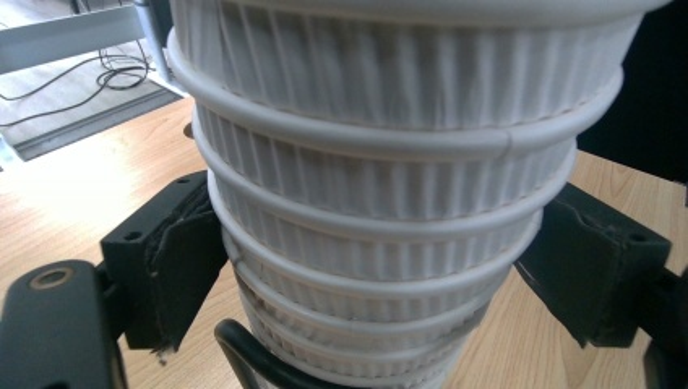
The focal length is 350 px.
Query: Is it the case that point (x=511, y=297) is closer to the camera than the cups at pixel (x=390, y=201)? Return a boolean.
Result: False
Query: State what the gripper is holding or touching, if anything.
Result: The gripper is holding a white, ribbed, cup-like container between its black jaws.
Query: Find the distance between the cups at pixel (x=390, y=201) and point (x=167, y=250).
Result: 50 mm.
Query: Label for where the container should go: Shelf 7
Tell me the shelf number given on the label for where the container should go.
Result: The label says the container should go on shelf 7.
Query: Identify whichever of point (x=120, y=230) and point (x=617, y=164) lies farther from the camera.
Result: Point (x=617, y=164).
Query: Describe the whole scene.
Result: A white ribbed container with raised rings around it sits between two black gripper jaws, above a light wood-grain surface. A dark cable lies on the grey floor in the background at the upper left, and the upper right is dark.
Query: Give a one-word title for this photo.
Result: Grip
